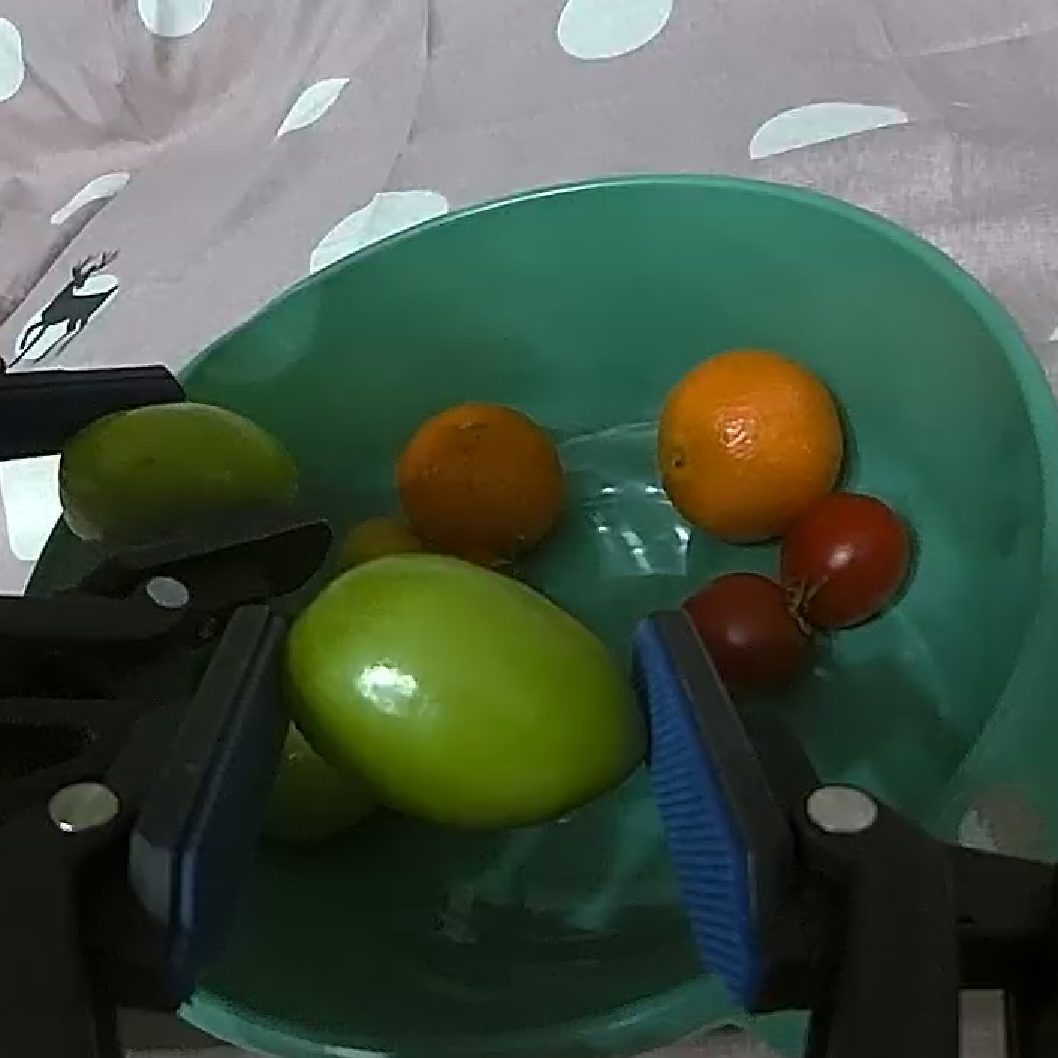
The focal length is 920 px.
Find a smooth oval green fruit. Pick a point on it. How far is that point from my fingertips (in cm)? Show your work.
Where the fingertips would meet: pixel (478, 656), depth ~ 12.9 cm
Smooth oval green fruit: pixel (436, 677), depth ~ 10.0 cm
Ahead = object depth - fingertip depth = 10.0 - 12.9 = -2.9 cm
Right of the fingertips ~ -0.5 cm
Down from the fingertips ~ -0.6 cm
Straight-line distance = sqrt(ahead**2 + right**2 + down**2) = sqrt((-2.9)**2 + (-0.5)**2 + (-0.6)**2) = 3.0 cm
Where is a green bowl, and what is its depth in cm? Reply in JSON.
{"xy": [403, 946], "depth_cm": 16.2}
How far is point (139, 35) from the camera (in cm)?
60.1
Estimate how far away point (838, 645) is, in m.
0.19
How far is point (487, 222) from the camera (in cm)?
24.2
